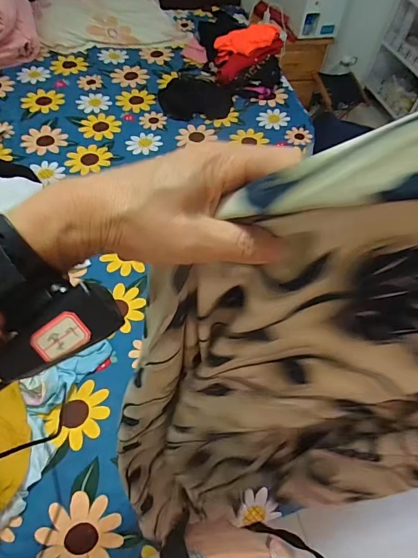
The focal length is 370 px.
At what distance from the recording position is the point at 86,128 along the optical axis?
1.456 meters

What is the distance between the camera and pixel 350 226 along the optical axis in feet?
0.664

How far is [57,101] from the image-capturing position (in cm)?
154.3

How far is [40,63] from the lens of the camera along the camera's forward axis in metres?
1.692

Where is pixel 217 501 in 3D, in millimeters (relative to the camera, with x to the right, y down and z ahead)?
(16, 411, 690)

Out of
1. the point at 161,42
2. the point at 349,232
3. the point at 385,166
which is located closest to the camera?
the point at 385,166

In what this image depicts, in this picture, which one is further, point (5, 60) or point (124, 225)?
point (5, 60)

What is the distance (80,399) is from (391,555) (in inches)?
67.36

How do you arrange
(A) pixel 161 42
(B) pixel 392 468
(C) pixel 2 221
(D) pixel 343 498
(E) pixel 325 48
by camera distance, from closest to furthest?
(C) pixel 2 221, (B) pixel 392 468, (D) pixel 343 498, (A) pixel 161 42, (E) pixel 325 48

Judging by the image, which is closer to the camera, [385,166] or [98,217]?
[385,166]

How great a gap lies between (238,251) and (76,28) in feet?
6.927

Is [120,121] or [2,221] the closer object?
[2,221]

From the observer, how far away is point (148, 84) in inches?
65.96

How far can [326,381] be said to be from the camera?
0.303 metres

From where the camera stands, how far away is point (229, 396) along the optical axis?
373 millimetres

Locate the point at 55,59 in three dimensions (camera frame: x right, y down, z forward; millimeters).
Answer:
(-711, -1014, 1723)

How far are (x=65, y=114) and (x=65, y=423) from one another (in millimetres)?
1202

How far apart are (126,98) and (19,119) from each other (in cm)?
44.6

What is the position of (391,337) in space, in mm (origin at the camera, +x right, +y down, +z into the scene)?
(122, 39, 249)

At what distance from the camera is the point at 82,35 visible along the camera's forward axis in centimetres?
180.1

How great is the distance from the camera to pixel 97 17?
1.829 meters

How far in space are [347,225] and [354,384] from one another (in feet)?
0.500

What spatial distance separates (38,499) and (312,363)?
73.7cm
